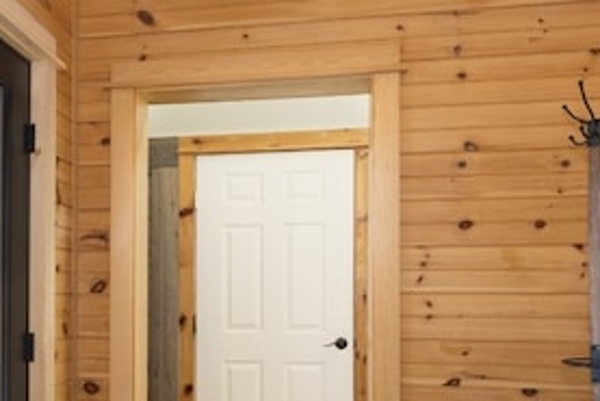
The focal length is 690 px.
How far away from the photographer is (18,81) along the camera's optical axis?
7.53 feet

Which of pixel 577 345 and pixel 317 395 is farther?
pixel 317 395

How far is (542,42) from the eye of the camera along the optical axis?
271 centimetres

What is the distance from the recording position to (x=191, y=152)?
400 centimetres

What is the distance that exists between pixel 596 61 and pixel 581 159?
1.12 ft

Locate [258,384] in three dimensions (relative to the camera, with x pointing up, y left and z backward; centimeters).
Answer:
(-106, 24, -389)

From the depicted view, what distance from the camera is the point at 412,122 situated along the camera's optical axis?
8.80ft

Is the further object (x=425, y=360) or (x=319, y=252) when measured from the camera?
(x=319, y=252)

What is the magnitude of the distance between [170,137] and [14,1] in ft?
6.28

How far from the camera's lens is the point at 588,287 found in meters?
2.56

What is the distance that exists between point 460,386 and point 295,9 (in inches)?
59.8

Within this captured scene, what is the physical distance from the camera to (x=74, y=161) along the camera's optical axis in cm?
269

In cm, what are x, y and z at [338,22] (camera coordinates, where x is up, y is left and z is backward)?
(65, -12, -274)

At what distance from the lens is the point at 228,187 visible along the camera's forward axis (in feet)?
13.1

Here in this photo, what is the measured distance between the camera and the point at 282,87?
2.76 m

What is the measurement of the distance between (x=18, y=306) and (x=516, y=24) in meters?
2.02

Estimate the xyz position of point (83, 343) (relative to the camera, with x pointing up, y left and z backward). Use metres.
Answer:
(-0.57, 0.86, -2.60)

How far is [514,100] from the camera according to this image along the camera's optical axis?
2.68m

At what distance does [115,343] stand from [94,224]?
0.48 metres

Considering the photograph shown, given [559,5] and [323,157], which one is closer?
[559,5]

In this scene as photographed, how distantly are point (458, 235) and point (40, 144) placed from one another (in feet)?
5.02
